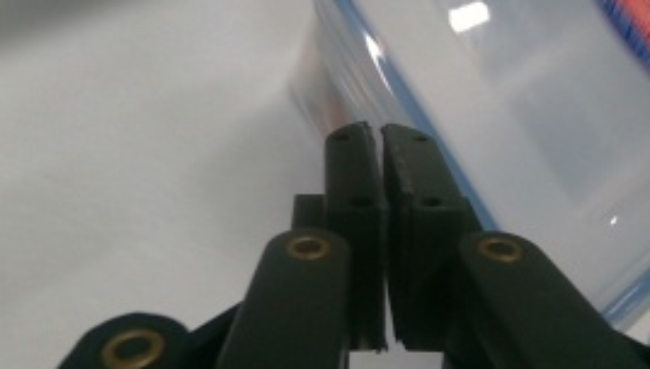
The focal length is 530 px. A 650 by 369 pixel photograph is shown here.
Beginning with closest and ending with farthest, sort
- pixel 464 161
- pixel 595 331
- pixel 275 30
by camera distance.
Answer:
pixel 595 331 → pixel 464 161 → pixel 275 30

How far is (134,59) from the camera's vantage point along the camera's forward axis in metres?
0.18

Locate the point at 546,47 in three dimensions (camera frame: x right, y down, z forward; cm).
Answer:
(6.0, -3.7, 14.1)

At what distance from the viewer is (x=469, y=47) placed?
0.445ft

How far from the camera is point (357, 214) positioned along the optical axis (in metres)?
0.09

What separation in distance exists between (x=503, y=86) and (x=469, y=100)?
1.1cm

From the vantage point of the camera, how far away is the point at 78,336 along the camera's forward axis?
0.16 metres

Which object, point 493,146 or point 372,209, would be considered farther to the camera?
point 493,146

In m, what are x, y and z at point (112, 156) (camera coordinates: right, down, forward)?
(-0.068, -0.009, 0.172)

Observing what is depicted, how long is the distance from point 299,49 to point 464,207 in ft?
0.44

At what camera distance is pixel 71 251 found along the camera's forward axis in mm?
161

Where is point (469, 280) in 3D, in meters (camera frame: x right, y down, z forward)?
(0.020, 0.013, 0.073)

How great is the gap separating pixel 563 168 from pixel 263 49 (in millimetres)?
115

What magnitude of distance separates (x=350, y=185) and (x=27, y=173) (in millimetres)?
119

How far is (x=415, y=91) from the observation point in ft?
0.42

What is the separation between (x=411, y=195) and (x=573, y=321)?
0.107ft

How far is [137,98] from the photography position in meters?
0.18

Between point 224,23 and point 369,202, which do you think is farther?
point 224,23

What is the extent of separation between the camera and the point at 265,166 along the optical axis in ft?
0.60

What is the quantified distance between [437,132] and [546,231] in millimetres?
37

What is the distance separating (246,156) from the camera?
0.603 ft

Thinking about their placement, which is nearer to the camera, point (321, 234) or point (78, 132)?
point (321, 234)

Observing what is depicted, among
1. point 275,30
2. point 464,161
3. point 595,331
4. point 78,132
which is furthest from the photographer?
point 275,30
